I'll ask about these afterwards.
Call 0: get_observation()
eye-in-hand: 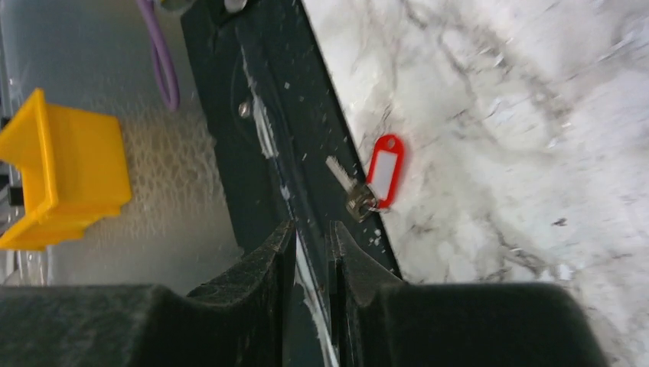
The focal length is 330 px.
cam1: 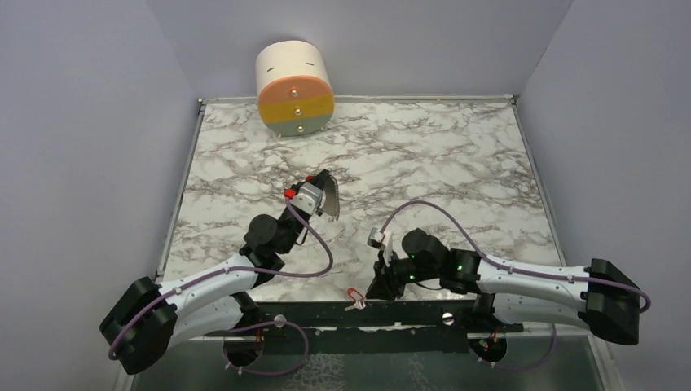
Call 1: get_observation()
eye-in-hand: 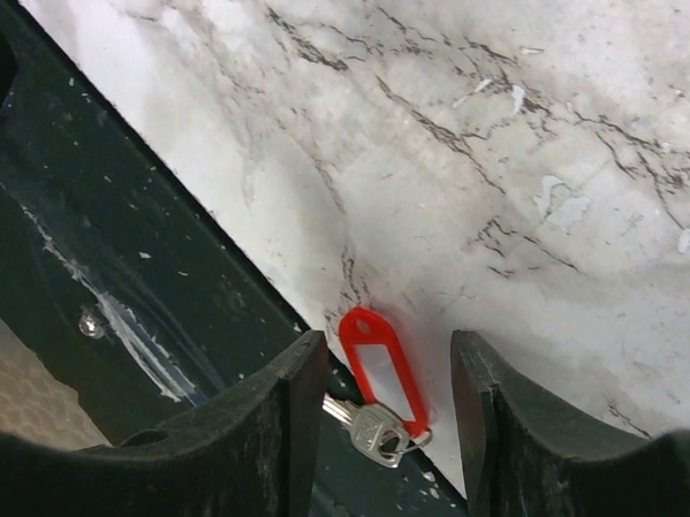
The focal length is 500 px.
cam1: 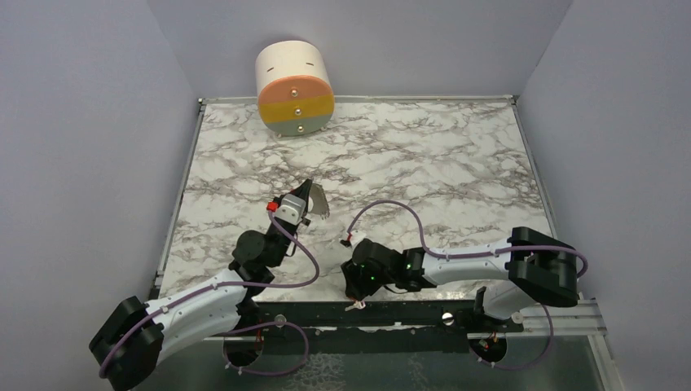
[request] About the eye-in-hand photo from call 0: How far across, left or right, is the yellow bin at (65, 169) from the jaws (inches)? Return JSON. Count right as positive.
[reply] {"right_in": -9.3}
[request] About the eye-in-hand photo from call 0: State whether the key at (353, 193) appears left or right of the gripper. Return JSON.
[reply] {"result": "right"}
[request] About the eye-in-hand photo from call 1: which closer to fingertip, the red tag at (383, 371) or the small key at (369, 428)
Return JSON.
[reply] {"result": "red tag"}
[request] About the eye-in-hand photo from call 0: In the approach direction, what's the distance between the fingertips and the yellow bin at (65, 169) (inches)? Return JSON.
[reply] {"result_in": 5.1}
